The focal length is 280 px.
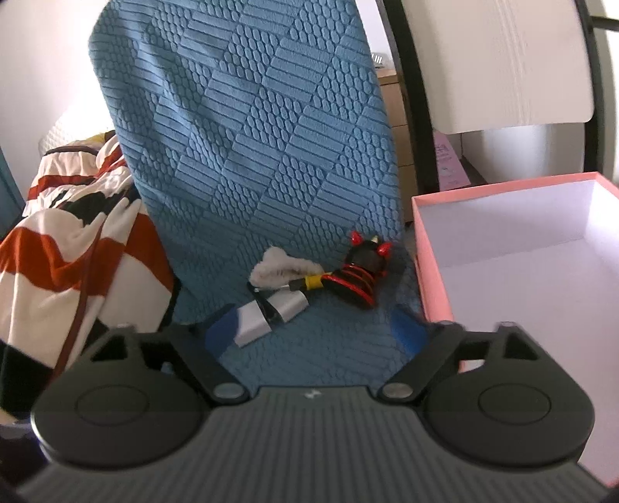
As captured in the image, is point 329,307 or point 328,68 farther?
point 329,307

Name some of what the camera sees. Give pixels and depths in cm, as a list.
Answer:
- charger (253, 319): 35.8 cm

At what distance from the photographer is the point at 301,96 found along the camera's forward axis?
290 mm

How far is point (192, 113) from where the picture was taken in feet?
0.98

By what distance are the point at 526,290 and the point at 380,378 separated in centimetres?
22.0

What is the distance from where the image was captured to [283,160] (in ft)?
1.08

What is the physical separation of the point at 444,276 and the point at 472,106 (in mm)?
223

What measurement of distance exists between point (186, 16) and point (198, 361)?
369 mm

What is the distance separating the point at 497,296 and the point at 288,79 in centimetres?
36.1

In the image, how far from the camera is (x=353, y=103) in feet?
0.93

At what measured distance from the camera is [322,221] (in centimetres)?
37.2

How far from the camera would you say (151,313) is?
358 millimetres

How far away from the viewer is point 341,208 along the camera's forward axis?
358 mm

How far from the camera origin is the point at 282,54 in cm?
26.5

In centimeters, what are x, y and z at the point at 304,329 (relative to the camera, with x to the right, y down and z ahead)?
(-1.3, 12.2, 35.6)

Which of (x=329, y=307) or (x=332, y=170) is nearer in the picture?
(x=332, y=170)

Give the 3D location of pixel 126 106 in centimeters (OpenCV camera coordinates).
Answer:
(-25.4, -17.7, 29.2)

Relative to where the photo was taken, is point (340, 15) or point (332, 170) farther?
point (332, 170)
